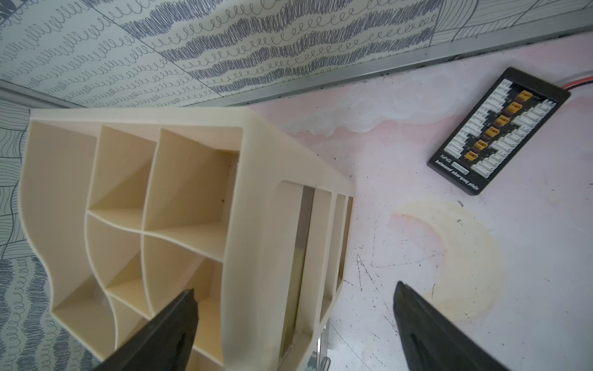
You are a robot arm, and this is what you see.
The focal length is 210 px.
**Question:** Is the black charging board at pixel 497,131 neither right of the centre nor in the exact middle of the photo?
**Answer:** no

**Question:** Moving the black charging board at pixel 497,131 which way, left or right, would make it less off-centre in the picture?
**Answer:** left

